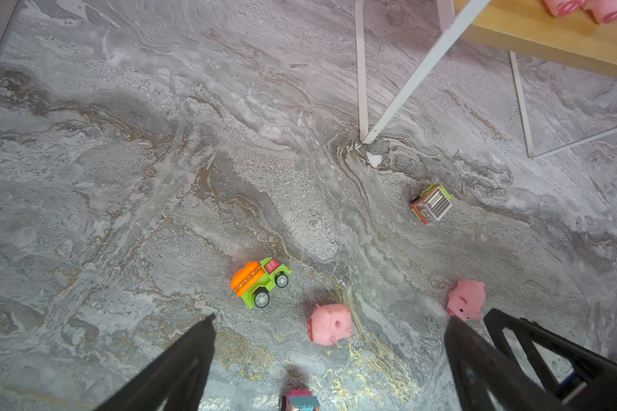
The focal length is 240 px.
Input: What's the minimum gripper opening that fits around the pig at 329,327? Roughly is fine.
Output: around 4 cm
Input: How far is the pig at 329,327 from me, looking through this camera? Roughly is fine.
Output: around 22 cm
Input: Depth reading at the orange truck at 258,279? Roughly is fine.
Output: around 22 cm
